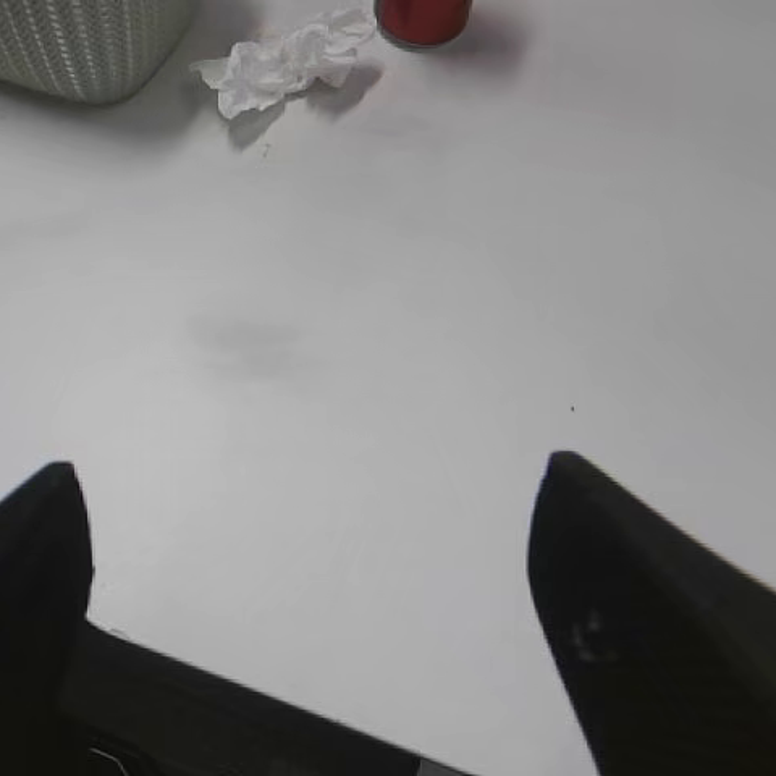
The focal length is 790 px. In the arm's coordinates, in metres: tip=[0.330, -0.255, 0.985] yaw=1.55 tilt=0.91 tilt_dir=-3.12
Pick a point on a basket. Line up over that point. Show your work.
Basket: at (47, 39)
Where the gripper would land: (334, 671)
Error right in the picture ≈ -0.128 m
Error up in the picture ≈ 0.272 m
Picture right, in the arm's axes = (cos(yaw), sin(yaw)) = (cos(1.55), sin(1.55)) = (0.021, 1.000)
Picture up, in the arm's axes = (-sin(yaw), cos(yaw)) = (-1.000, 0.021)
Move = error right · picture right + error up · picture up = -0.128 · (0.021, 1.000) + 0.272 · (-1.000, 0.021) = (-0.275, -0.122) m
Goal = tip + move = (0.330, -0.255) + (-0.275, -0.122) = (0.055, -0.377) m
Distance to move = √((-0.275)² + (-0.122)²) = 0.301 m
Lined up before moving (within 0.02 m)? 0.301 ≥ 0.02, so no
